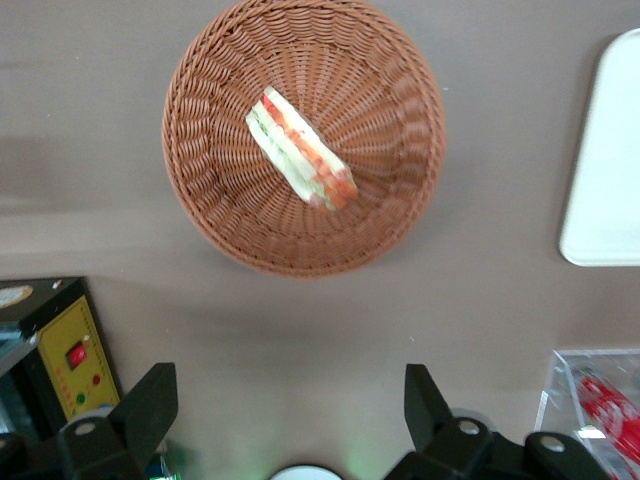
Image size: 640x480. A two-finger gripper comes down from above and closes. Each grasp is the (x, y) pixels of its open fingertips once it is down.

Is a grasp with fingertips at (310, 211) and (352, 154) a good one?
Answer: Yes

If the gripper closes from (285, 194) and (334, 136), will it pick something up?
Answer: Yes

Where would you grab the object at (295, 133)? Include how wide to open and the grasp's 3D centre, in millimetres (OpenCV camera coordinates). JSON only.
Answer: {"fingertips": [[279, 194], [327, 124]], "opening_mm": 83, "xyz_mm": [-20, -83, 383]}

